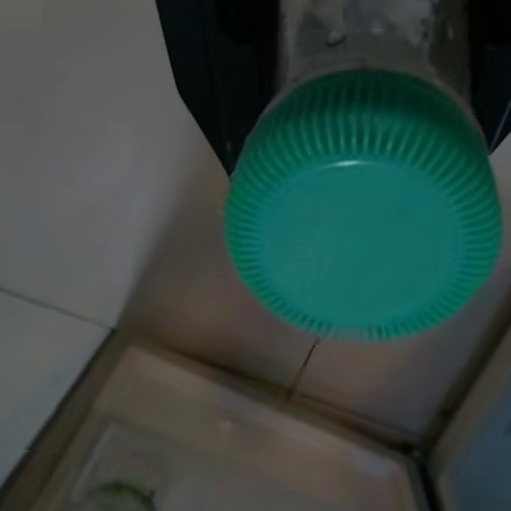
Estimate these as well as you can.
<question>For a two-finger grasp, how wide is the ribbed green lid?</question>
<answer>Roughly 3.4 cm.</answer>
